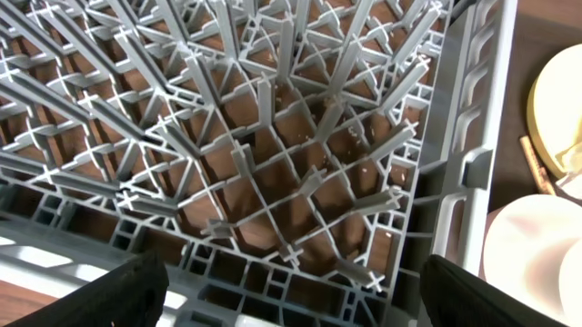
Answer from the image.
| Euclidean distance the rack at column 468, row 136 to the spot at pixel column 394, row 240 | 11.2 cm |
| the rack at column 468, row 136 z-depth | 22.5 cm |
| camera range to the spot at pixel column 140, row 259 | 8.4 cm |
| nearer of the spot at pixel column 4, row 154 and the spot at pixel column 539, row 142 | The spot at pixel column 4, row 154 |
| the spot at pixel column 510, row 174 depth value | 29.9 cm |
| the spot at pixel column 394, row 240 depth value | 27.5 cm |
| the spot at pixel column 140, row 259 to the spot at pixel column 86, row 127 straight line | 24.1 cm |
